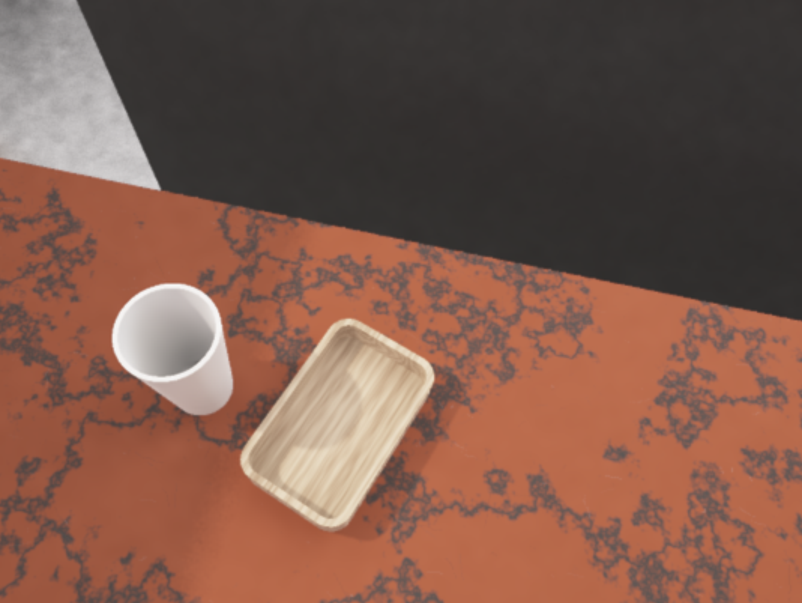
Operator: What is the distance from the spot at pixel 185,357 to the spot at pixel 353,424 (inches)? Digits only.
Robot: 6.0
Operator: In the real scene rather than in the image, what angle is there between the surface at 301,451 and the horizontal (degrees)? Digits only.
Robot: 0
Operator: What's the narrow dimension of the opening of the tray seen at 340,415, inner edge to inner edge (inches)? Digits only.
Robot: 3.4
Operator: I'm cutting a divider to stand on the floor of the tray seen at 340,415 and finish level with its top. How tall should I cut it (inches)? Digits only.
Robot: 1.0
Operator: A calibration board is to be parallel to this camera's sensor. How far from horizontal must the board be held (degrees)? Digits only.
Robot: 28
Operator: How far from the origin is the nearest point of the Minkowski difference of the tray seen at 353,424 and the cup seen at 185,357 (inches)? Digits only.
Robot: 1.6
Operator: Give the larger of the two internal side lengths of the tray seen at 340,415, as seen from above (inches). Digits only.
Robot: 5.7
